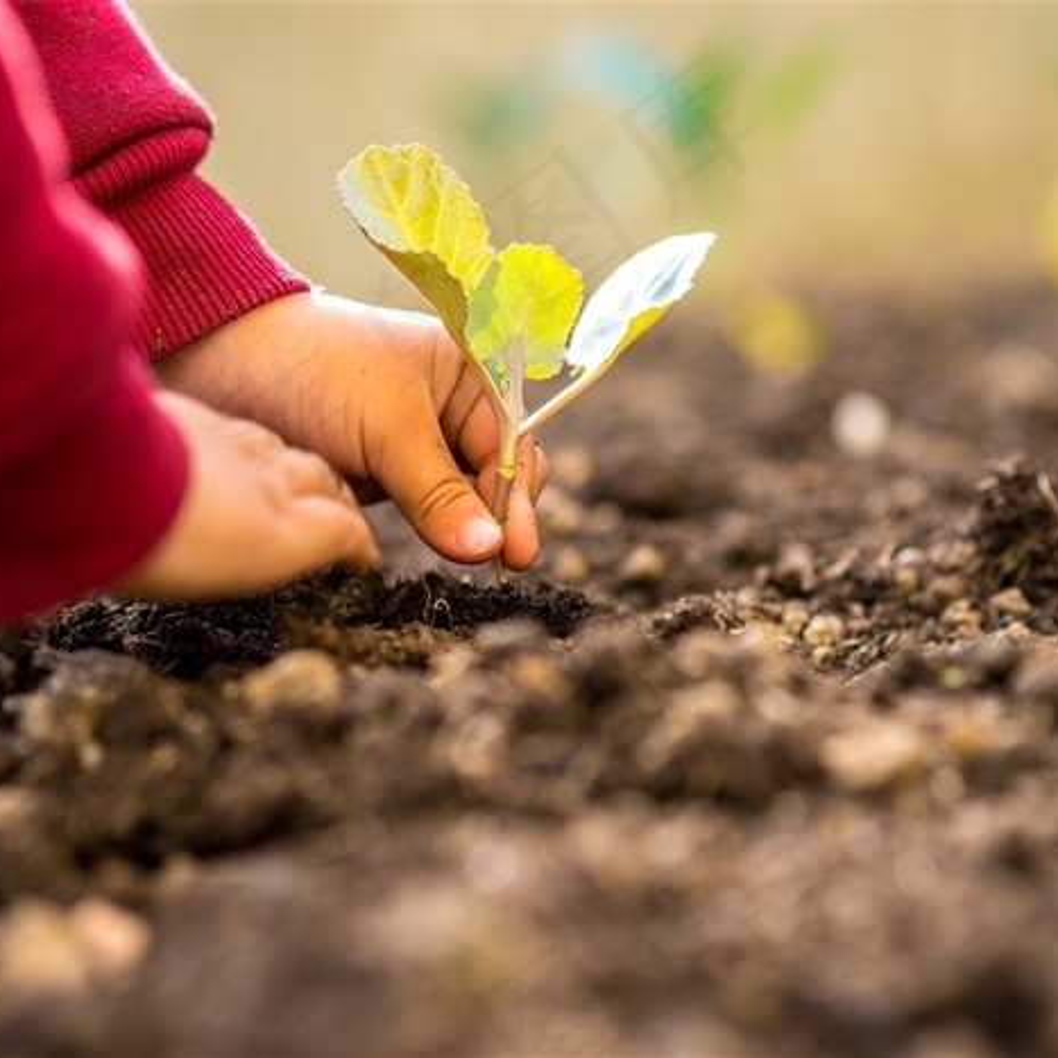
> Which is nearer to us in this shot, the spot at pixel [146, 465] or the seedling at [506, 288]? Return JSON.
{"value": "spot at pixel [146, 465]"}
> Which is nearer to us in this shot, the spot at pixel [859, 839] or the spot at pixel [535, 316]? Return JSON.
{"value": "spot at pixel [859, 839]"}
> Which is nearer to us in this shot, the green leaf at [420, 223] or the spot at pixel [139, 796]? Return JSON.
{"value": "spot at pixel [139, 796]"}
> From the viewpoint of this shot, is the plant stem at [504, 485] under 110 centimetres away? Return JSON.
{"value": true}
